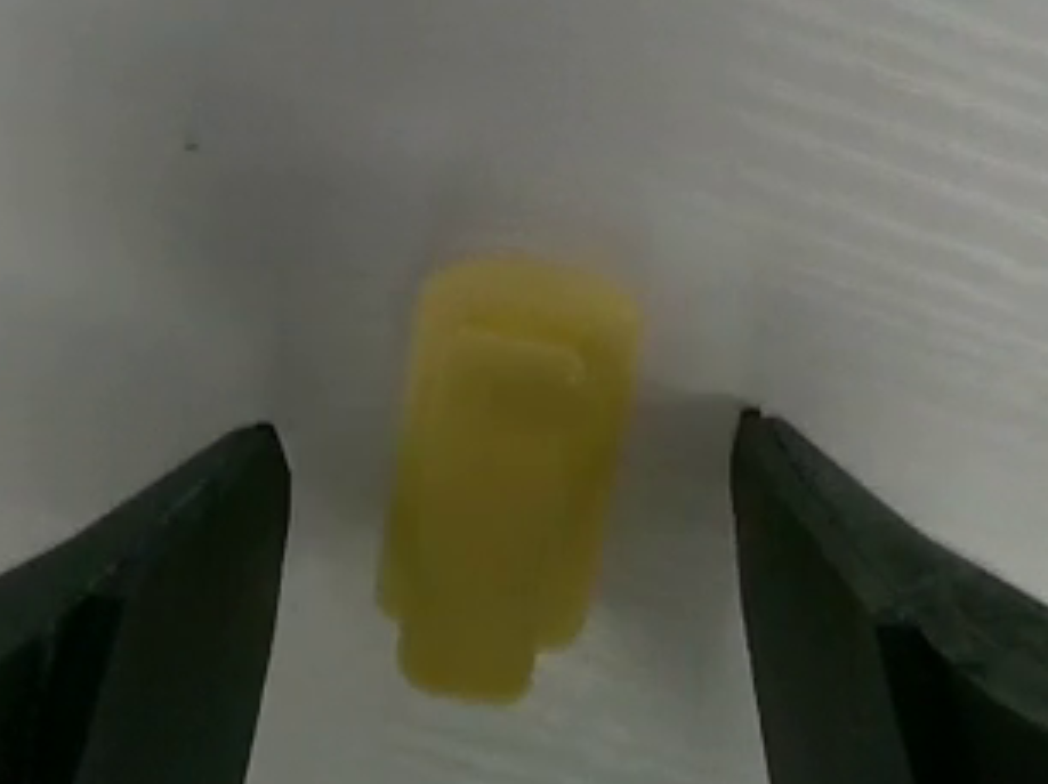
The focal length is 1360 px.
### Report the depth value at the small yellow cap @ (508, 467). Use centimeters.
Looks like 14.0 cm.

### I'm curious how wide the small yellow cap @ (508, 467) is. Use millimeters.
Around 23 mm across.

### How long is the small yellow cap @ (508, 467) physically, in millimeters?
Maybe 49 mm.

